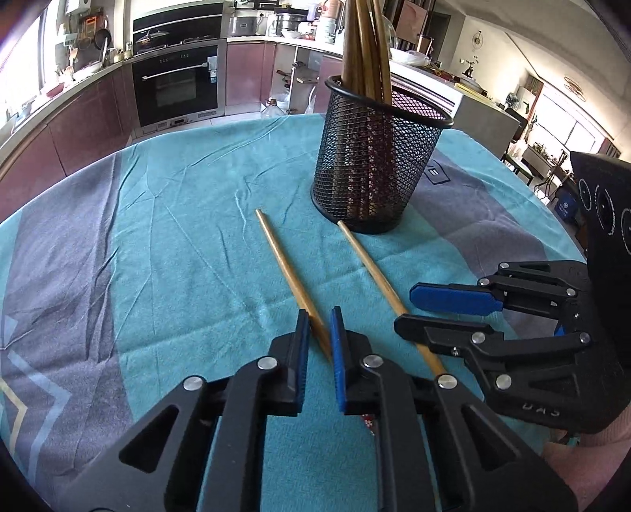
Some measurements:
<question>Give the pixel coordinates of the teal tablecloth. Return JSON.</question>
<answer>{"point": [177, 236]}</answer>
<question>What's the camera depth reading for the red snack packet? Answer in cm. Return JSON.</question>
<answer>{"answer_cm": null}</answer>
<question>Report the depth value at the oven. Answer in cm. Return JSON.</question>
<answer>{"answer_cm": 145.6}</answer>
